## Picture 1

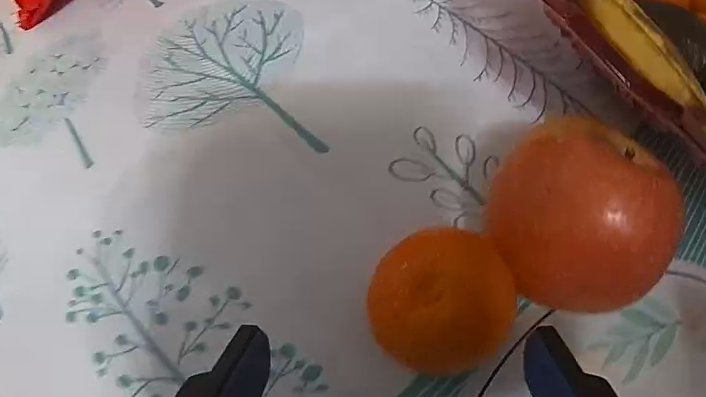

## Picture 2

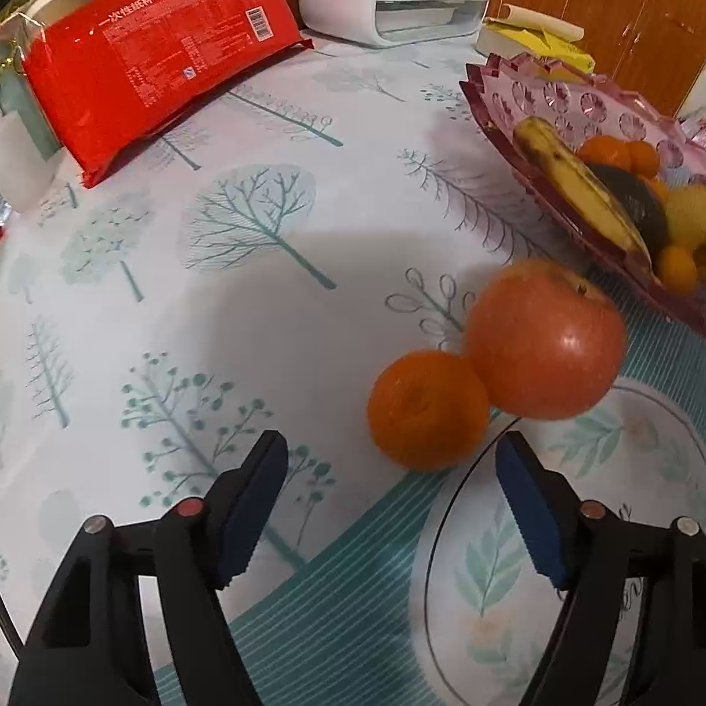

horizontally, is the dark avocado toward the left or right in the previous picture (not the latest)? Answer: Right
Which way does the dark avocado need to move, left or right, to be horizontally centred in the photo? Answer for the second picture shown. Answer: Left
